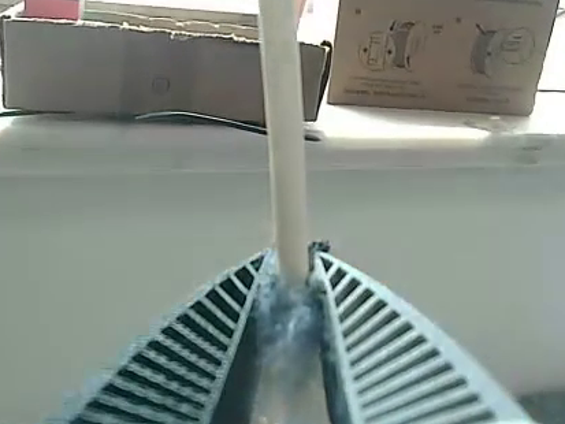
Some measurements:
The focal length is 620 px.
how far away is point (389, 305) from the camera in this shot
(Unit: m) Round it. Answer in a sentence.
The camera sees point (389, 305) at a depth of 0.11 m.
I want to know how far point (396, 29) is from the camera. (Unit: m) Round it. Answer in a sentence.
The photo places point (396, 29) at a depth of 0.46 m.
Tell which is farther away: point (508, 111) or point (133, 114). Answer in a sentence.
When point (508, 111) and point (133, 114) are compared by camera distance, the farther is point (508, 111).
From the camera, how far is point (546, 393), in m? Round it. Answer in a sentence.
The camera sees point (546, 393) at a depth of 0.62 m.
Who's farther from the camera here, point (97, 37) or point (547, 334)? Answer in a sentence.
Ranking point (97, 37) and point (547, 334) by depth, the farther comes out as point (547, 334).
Length of the straight line joining point (547, 334) and point (133, 114), in m? Round it. Answer in a sentence.
Point (133, 114) lies at a distance from point (547, 334) of about 0.45 m.
